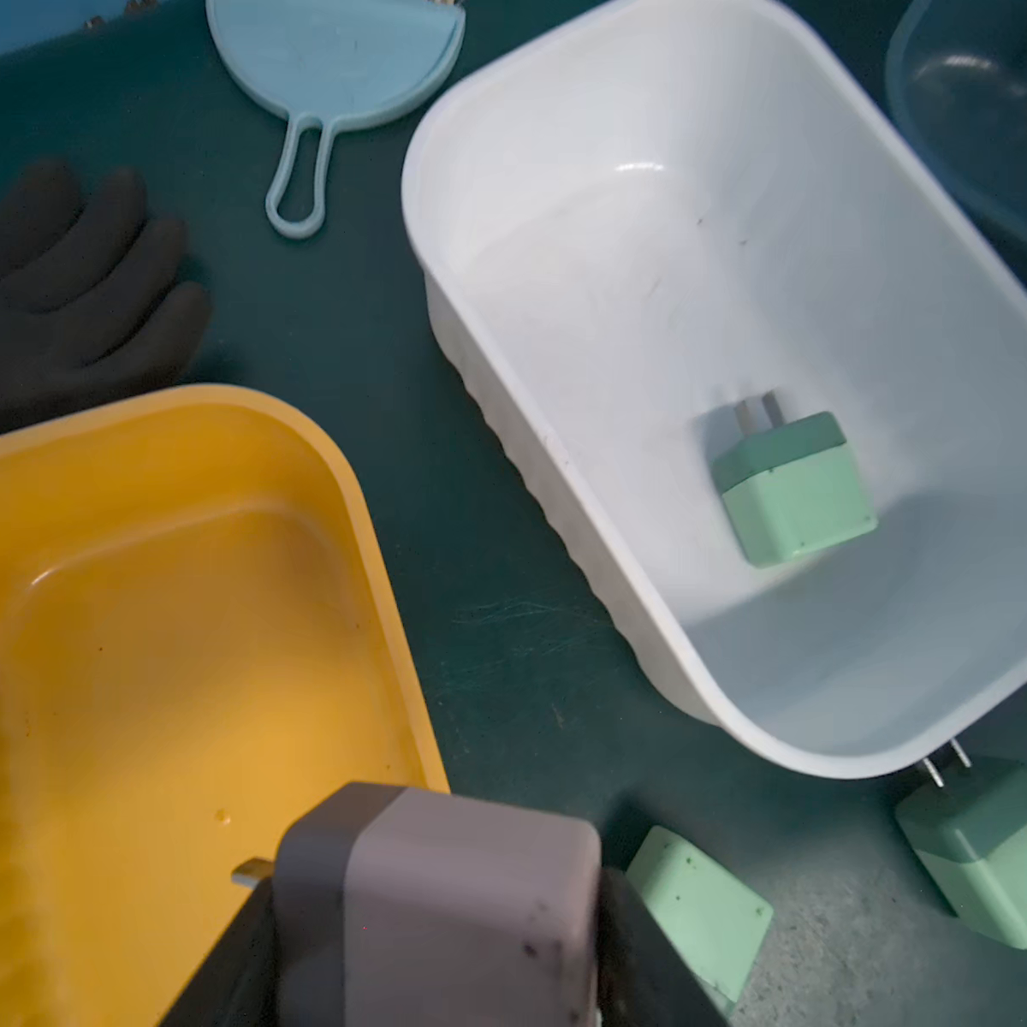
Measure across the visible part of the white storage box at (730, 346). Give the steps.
True size ≈ 24.3 cm
Opposite edges: (506, 58), (1003, 697)
Size in pixels = √((1003 - 506)² + (697 - 58)²) = 810 px
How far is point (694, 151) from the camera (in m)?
0.242
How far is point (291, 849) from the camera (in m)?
0.069
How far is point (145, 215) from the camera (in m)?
0.245
